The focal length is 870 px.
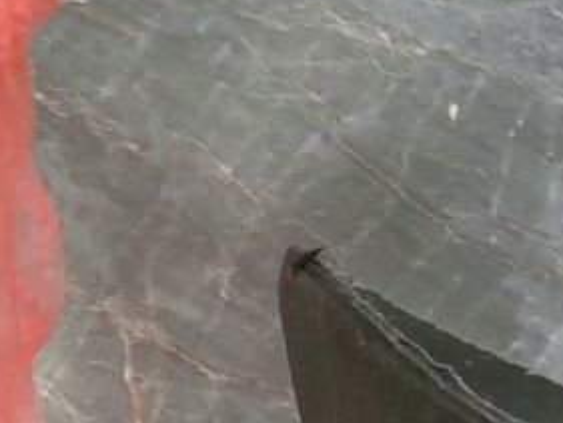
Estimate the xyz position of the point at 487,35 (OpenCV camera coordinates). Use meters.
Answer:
(0.067, -0.060, 0.311)

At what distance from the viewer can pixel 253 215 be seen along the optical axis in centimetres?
29.7

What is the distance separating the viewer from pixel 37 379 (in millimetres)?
284

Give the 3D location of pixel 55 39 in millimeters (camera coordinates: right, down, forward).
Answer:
(-86, -66, 321)

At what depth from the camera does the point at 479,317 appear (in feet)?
0.93

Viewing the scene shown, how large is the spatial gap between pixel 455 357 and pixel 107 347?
20.1 centimetres

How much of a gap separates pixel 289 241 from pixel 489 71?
8.8 centimetres

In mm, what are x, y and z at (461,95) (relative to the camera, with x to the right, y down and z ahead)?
(58, -39, 305)

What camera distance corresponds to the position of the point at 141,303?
0.950ft

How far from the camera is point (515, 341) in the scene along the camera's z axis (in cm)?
28.1

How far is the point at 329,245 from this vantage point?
292 millimetres

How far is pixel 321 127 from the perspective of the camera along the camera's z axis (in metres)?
0.30

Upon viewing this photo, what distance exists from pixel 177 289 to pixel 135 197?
36 millimetres

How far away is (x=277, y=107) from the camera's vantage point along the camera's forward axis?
1.009 feet

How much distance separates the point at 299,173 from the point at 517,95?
0.07 m

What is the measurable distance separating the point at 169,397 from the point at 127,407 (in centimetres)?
1.4

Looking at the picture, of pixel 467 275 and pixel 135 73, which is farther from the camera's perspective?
pixel 135 73

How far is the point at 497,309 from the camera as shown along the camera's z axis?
0.932 ft

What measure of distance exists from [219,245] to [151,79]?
68 mm
